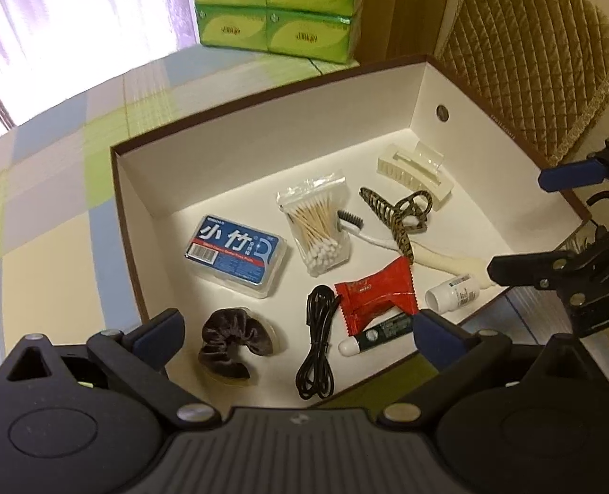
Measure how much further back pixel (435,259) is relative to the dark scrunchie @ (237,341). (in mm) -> Pixel (435,259) sits 51 mm further back.
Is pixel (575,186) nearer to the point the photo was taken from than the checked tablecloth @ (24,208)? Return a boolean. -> true
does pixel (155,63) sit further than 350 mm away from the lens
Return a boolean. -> true
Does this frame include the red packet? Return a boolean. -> true
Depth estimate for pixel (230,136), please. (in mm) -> About 312 mm.
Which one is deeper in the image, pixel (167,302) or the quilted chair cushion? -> The quilted chair cushion, by depth.
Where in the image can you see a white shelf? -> I'd need a view that shows the white shelf, and this one doesn't.
